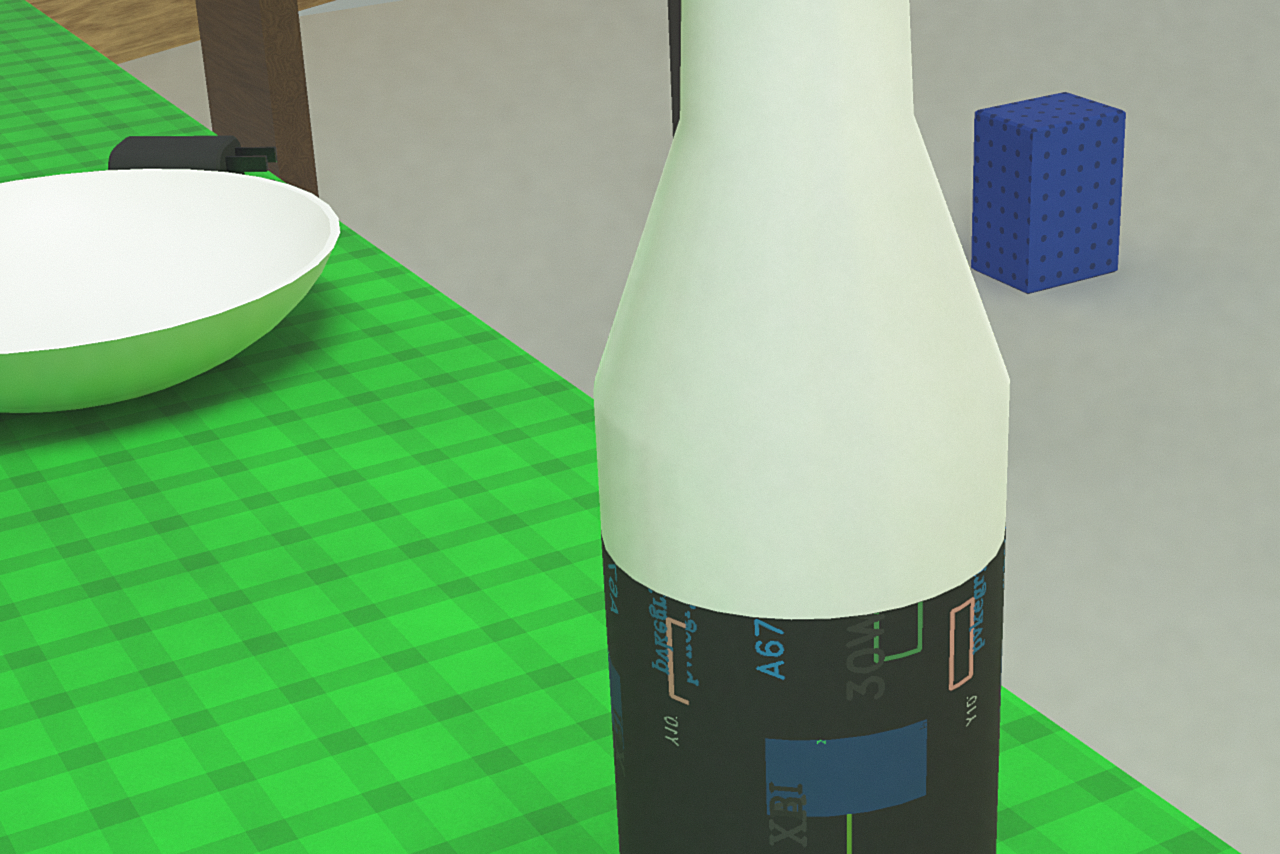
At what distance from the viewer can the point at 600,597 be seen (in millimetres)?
534

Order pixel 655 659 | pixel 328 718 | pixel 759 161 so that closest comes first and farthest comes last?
pixel 759 161
pixel 655 659
pixel 328 718

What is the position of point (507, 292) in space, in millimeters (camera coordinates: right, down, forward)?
(-211, -214, 3330)

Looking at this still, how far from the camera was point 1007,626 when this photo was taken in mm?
2288

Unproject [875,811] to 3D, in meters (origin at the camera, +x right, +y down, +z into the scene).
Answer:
(0.034, 0.055, 0.299)

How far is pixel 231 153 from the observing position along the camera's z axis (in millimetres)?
850

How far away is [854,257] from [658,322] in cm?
2.9

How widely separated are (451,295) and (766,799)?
3059 millimetres

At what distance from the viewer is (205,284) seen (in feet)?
2.424

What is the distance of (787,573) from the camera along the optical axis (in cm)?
28.2

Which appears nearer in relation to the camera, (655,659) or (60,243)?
(655,659)

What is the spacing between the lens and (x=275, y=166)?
2.144 metres

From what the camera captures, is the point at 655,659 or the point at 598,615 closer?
the point at 655,659

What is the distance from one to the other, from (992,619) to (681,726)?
1.88 inches

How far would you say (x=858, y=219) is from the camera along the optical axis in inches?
10.80

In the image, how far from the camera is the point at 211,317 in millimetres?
623

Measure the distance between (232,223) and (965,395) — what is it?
0.508m

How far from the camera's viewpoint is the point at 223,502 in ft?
1.952

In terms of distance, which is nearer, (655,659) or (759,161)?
(759,161)

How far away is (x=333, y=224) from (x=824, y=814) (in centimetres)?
43.7

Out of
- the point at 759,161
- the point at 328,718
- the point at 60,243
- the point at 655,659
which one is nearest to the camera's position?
the point at 759,161

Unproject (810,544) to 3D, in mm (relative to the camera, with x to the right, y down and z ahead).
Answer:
(23, 16, 280)

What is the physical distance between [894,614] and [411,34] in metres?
4.848
